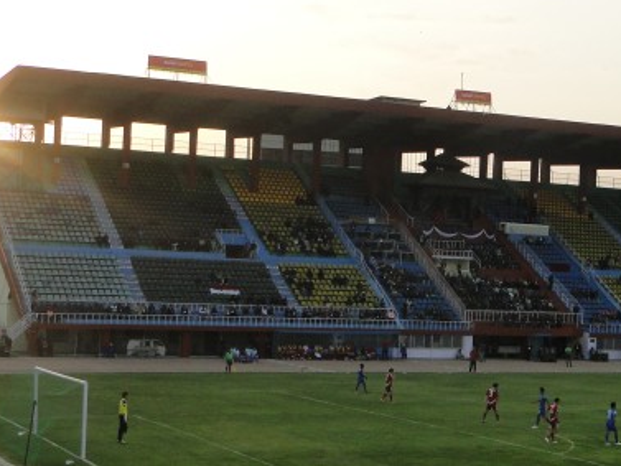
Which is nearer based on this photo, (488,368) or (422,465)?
(422,465)

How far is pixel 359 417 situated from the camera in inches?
1761

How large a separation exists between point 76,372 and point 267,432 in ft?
72.8

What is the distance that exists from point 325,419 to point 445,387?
15.3 meters

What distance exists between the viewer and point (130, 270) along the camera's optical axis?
7673cm

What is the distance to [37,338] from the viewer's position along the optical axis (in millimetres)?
70206

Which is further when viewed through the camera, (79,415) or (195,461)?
(79,415)

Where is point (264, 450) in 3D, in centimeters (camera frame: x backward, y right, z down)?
(-3600, -135, 643)

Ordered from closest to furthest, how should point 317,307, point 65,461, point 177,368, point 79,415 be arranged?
1. point 65,461
2. point 79,415
3. point 177,368
4. point 317,307

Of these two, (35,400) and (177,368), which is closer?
(35,400)

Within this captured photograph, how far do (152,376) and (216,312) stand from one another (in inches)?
593

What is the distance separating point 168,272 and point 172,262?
54.5 inches

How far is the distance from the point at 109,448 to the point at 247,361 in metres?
34.9

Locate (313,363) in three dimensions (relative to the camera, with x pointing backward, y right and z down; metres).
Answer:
(-71.32, 0.21, 7.65)

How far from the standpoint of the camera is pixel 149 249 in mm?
79933

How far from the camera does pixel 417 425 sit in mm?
42666

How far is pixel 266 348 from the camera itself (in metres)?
75.0

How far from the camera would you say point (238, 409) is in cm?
4639

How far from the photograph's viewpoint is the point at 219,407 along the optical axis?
46.7 metres

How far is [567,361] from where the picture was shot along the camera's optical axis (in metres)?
77.9

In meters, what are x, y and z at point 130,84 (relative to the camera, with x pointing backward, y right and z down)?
(-79.99, -11.60, -9.63)

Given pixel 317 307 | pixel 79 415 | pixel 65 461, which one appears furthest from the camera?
pixel 317 307

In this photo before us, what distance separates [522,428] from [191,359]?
108 ft
